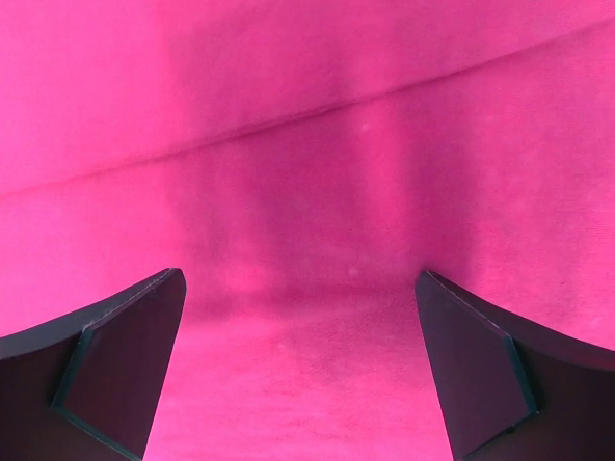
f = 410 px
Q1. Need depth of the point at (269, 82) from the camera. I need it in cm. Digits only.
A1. 14

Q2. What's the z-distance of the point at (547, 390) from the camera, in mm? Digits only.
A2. 71

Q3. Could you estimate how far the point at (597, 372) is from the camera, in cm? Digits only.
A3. 6

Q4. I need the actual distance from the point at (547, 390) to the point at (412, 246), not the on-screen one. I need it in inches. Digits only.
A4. 3

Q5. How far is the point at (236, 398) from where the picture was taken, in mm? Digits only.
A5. 180

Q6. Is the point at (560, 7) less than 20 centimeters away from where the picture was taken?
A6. Yes.

